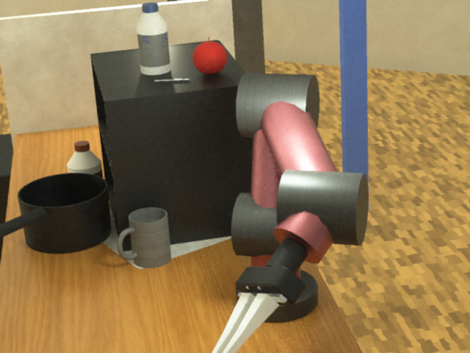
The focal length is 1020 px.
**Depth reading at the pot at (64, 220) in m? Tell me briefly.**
I'd estimate 1.87 m.

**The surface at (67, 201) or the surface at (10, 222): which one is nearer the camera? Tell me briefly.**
The nearer one is the surface at (10, 222).

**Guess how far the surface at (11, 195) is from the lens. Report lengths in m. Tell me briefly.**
Its depth is about 2.18 m.

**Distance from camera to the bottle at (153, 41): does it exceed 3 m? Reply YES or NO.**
NO

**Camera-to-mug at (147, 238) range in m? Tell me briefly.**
I'd estimate 1.80 m.

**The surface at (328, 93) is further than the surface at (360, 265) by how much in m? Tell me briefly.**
About 1.70 m further away.

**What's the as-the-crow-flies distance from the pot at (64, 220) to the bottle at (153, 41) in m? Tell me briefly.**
Close to 0.37 m.

